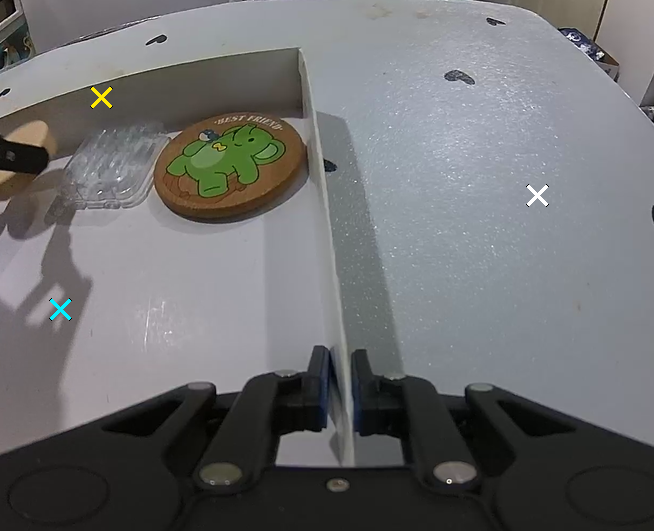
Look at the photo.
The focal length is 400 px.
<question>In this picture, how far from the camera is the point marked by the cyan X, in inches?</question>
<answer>7.4</answer>
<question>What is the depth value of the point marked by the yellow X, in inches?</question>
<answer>9.8</answer>
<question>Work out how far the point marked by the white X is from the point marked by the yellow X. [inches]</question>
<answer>12.5</answer>
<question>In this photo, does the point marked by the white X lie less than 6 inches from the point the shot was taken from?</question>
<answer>no</answer>
